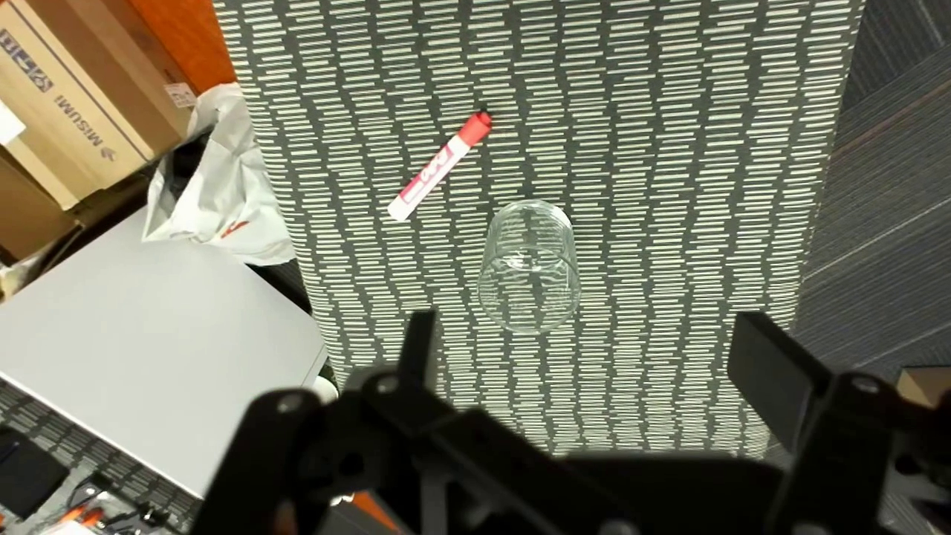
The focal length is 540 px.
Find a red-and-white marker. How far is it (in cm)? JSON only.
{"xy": [440, 166], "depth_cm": 45.1}
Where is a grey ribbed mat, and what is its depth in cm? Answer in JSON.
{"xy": [669, 148], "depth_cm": 44.6}
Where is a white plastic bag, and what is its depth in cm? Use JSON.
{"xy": [222, 186], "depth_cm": 86.9}
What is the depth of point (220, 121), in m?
0.881
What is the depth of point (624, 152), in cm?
45.0
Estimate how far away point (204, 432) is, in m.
0.895
